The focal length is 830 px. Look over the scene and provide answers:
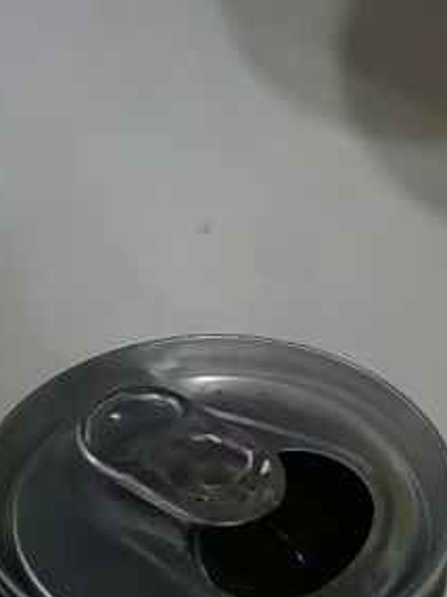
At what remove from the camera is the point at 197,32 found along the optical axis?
1.314ft

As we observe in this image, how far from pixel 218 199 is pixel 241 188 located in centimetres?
1.1

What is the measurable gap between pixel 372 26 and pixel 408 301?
0.139 metres

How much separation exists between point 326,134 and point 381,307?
0.282 feet

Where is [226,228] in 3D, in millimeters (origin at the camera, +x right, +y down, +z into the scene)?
(1, -28, 345)

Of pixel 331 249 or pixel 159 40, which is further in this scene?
pixel 159 40

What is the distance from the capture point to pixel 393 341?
0.995 ft

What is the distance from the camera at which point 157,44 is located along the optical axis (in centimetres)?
40.4

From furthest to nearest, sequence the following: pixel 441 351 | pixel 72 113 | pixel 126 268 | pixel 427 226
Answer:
pixel 72 113
pixel 126 268
pixel 427 226
pixel 441 351

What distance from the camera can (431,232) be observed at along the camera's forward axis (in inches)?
12.62

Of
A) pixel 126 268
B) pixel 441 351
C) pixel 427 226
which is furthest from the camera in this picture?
pixel 126 268

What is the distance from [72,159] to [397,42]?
0.154 metres

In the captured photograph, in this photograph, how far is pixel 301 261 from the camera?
32.8 cm

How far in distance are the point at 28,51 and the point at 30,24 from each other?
19 millimetres

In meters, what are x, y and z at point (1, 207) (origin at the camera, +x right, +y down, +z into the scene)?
(-0.102, -0.041, 0.382)

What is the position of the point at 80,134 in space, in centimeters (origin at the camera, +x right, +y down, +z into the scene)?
(-6.7, -7.6, 39.0)

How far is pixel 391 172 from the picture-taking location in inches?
13.29

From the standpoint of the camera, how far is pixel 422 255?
31.7 cm

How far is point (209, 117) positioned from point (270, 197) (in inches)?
2.11

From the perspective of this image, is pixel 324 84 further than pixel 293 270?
Yes

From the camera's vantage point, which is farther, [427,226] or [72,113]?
[72,113]

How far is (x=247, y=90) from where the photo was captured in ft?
1.234

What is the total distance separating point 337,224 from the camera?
1.091 ft
